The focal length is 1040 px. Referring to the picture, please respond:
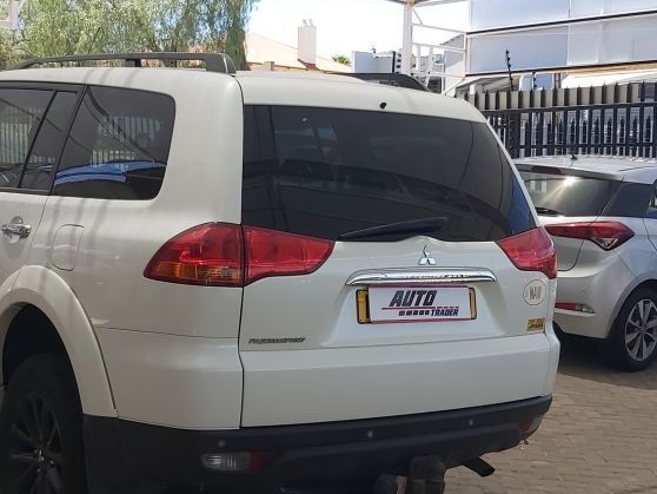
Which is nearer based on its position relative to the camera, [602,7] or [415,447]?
[415,447]

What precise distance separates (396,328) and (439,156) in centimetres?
74

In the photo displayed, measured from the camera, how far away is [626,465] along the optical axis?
226 inches

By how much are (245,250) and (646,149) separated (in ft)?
32.1

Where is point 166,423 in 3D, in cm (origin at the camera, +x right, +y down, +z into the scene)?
(-52, 57, 334)

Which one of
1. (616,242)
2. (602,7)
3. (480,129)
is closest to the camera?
(480,129)

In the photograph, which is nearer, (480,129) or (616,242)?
(480,129)

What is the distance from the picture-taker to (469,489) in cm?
518

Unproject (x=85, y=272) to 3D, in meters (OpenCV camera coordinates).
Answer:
(-0.86, 0.09, 3.65)

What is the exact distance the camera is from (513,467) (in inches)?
220

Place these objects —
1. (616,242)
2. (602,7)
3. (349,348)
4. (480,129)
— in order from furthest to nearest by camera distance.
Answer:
(602,7), (616,242), (480,129), (349,348)

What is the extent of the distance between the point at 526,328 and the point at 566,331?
4.08m

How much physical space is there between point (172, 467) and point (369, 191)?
1170 millimetres

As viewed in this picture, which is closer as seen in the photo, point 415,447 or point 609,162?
point 415,447

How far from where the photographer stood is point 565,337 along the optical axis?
8.89 m

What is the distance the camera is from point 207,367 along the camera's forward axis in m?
3.28

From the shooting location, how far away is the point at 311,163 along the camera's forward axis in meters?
3.60

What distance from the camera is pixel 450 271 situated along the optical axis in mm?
3759

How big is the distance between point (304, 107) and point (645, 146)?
932 cm

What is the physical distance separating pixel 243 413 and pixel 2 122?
2204mm

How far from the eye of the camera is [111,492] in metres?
3.52

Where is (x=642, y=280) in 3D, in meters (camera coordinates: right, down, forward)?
(2.37, 0.25, 7.87)

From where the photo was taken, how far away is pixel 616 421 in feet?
21.8
